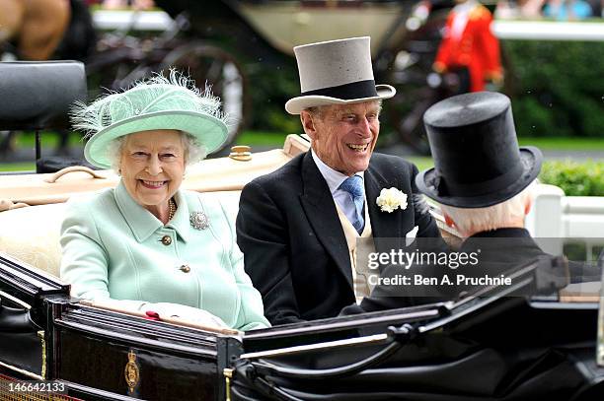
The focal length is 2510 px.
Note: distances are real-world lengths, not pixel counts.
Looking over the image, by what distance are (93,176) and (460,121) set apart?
9.88 ft

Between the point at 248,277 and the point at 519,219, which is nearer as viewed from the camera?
the point at 519,219

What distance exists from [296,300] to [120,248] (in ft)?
1.76

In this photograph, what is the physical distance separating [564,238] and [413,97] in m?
18.4

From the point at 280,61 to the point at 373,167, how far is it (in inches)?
546

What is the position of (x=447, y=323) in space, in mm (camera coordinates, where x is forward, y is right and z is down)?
(4422, 257, 218)

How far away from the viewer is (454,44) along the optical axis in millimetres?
21391

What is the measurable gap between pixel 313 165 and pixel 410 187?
406mm

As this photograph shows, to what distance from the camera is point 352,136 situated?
6.51 m

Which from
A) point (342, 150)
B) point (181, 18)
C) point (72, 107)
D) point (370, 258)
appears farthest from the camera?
point (181, 18)

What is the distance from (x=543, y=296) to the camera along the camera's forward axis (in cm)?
434

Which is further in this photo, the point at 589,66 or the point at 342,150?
the point at 589,66

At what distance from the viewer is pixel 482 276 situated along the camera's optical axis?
4660 mm

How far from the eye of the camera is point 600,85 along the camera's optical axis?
88.0ft

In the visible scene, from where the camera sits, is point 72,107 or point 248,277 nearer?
point 248,277

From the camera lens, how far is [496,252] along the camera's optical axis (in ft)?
15.4

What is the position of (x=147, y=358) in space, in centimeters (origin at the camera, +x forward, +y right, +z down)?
(530, -33, 33)

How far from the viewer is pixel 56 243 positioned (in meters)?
6.91

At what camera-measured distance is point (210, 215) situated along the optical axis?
258 inches

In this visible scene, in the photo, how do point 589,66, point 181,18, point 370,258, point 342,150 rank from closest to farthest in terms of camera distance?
point 370,258
point 342,150
point 181,18
point 589,66

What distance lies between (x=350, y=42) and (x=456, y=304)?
235cm

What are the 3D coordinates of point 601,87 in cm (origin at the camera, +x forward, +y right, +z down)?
(2680, 320, -121)

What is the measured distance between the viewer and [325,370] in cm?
475
